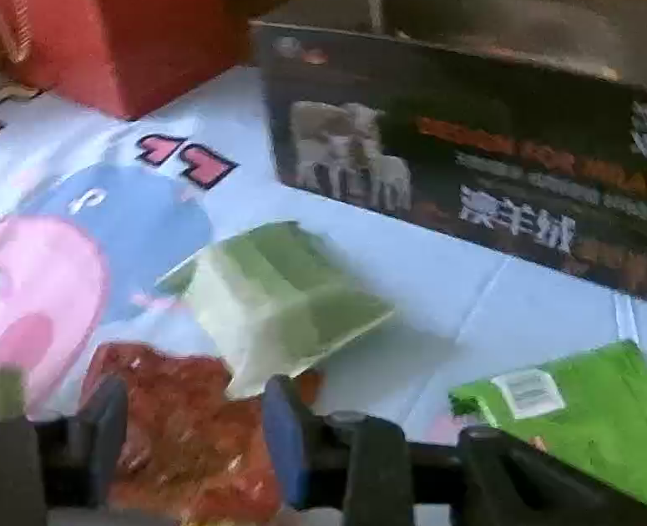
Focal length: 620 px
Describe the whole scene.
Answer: Dark gripper parts run along the bottom edge, in front of a pale green packet, a reddish-brown packet and a bright green packet with a white label. Behind them stands a dark box printed with sheep and Chinese characters, with a red box or bag at the top left. Everything sits on a light blue surface with pink and blue cartoon figures.
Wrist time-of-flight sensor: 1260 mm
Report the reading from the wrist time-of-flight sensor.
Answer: 1260 mm
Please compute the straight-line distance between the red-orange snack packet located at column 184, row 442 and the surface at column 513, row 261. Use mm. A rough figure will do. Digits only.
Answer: 146
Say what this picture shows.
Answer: A gripper is held over a cartoon-printed surface with several small packets, a dark box with sheep on it and a red object behind.
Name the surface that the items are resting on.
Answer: They are resting on a pale blue cloth or sheet printed with cartoon figures.
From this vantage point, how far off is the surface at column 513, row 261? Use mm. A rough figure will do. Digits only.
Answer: 245
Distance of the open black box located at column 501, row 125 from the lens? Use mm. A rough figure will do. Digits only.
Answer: 218
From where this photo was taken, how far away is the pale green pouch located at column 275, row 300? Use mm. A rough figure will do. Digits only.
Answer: 204
